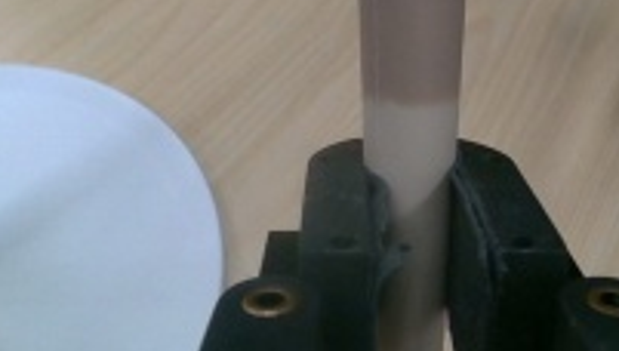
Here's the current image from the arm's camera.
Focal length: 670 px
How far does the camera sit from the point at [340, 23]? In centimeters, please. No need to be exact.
35
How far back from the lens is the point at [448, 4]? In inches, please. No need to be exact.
3
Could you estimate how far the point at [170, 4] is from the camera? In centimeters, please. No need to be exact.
35
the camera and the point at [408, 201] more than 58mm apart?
Yes
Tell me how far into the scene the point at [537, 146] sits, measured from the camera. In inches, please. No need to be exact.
12
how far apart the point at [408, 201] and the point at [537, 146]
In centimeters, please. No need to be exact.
23
